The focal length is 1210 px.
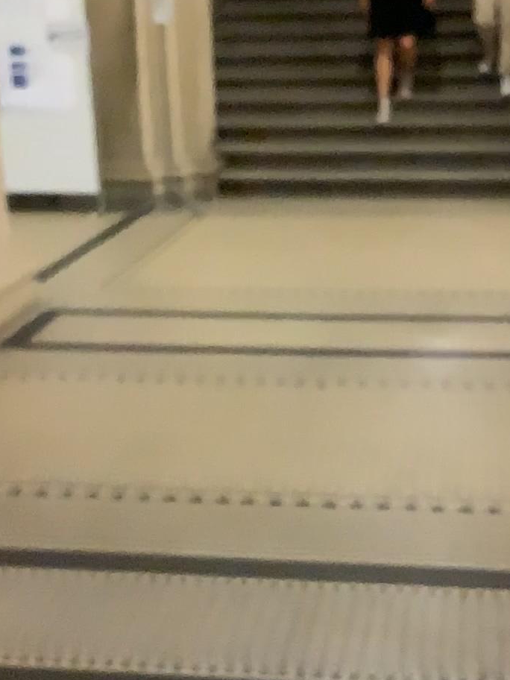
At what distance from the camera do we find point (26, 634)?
112 inches

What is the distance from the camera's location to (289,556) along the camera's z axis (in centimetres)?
319

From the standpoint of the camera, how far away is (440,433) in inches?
159

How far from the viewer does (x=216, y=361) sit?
16.1 feet

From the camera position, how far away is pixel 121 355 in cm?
500

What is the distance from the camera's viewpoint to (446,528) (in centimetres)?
332

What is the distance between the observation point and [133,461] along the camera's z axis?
3882mm

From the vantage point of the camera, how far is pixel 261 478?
3.71m
